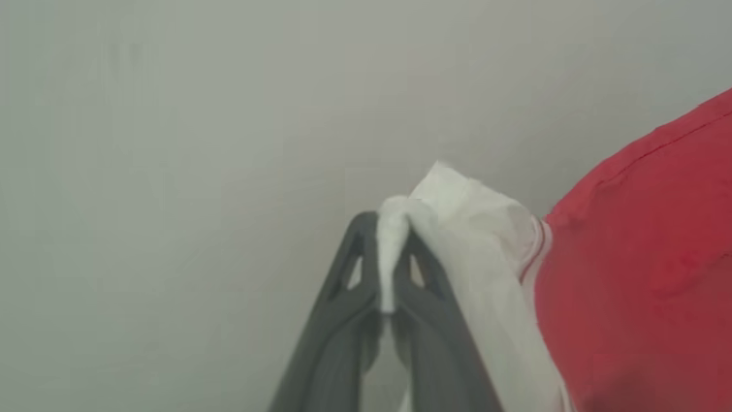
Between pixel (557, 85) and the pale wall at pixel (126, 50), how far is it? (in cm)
About 36.9 cm
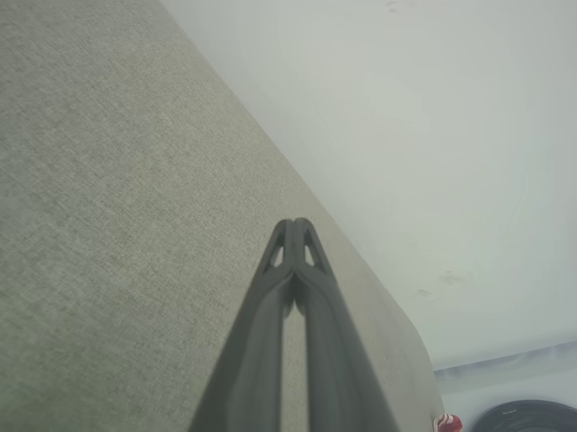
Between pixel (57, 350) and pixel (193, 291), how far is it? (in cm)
About 7.9 cm
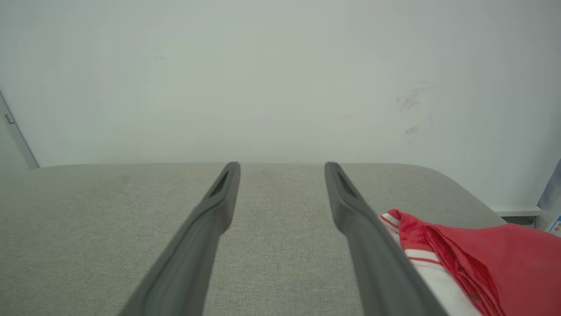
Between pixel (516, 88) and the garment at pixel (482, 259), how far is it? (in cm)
About 66.6 cm
